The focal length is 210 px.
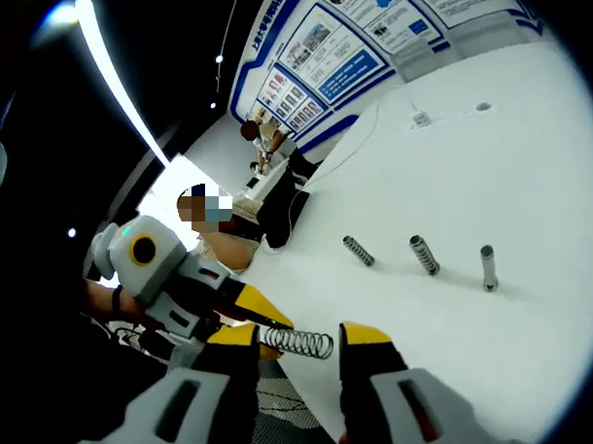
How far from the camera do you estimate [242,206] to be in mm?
986

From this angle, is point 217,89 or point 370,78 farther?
point 217,89

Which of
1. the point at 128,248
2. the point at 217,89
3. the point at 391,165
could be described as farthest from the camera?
the point at 217,89

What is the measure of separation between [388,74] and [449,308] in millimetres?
2387

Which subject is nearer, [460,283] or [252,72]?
[460,283]

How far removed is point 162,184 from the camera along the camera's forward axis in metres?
3.770

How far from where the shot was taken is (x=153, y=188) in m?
3.681

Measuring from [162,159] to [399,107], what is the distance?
4056 mm

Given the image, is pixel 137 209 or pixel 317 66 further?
pixel 137 209

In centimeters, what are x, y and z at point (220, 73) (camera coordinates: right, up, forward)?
(-145.5, 283.6, 293.5)

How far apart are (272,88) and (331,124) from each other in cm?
116.4

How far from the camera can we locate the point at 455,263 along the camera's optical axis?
0.166m

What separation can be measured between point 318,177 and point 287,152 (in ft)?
5.392

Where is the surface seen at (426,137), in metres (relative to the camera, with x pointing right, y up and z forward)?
(0.284, 0.190, 0.358)

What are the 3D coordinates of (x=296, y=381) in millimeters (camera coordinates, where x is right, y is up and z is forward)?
(-2, -217, 217)

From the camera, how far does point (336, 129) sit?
2.922 m

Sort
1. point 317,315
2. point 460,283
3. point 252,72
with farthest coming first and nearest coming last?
point 252,72
point 317,315
point 460,283

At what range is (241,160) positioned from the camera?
443.5 centimetres

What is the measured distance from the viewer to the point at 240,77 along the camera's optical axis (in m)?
2.927

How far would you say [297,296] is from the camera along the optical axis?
0.360 meters

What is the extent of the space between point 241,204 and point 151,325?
0.864 meters

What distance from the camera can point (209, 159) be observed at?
4189 mm

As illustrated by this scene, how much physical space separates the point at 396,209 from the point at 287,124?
3.709 metres
